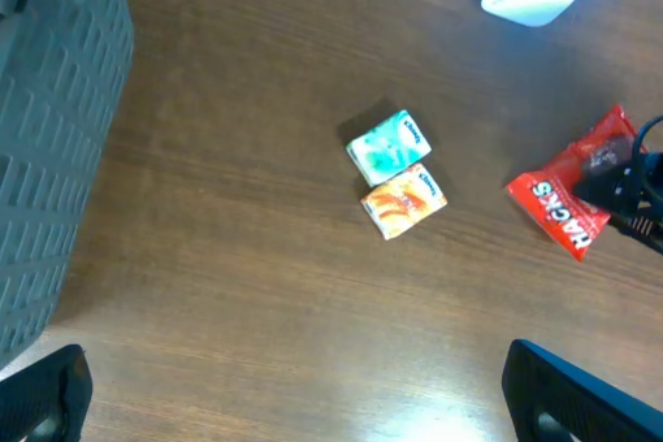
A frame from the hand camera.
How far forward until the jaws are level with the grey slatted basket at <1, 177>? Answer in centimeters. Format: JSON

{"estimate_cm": 15.0}

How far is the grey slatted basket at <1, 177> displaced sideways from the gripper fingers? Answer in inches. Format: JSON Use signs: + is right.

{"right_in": -6.6}

